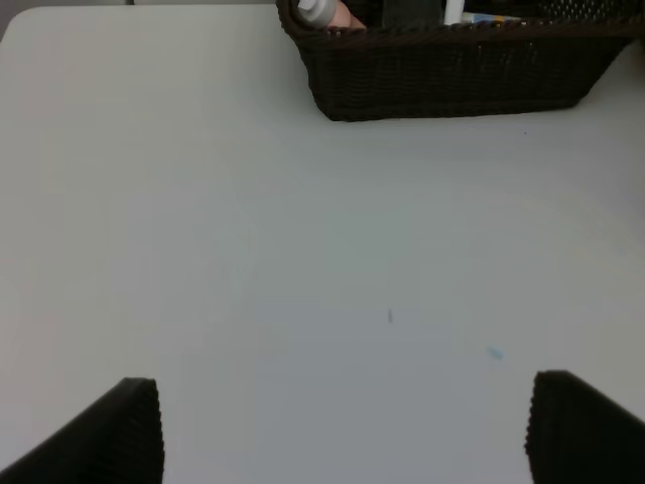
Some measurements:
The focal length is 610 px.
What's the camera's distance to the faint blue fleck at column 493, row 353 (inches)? I'd say 16.1 in.
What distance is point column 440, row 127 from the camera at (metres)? It's roughly 0.532 m from the lens.
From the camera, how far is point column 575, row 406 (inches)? 4.0 in or so.
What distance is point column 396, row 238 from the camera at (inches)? Somewhere near 18.3 in.
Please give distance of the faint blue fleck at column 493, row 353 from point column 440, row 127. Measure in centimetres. I get 21.4 cm.
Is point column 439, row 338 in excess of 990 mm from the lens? No
